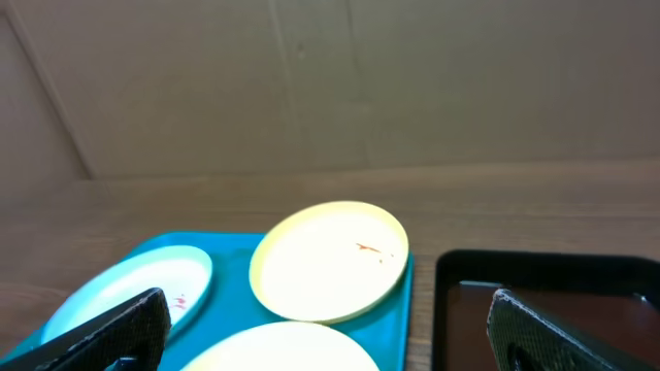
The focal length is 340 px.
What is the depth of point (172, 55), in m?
0.690
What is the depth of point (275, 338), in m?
0.308
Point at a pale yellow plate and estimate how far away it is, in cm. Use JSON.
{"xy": [328, 262], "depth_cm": 39.7}
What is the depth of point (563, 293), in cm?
30.4
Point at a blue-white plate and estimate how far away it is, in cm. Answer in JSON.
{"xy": [172, 268], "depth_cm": 45.5}
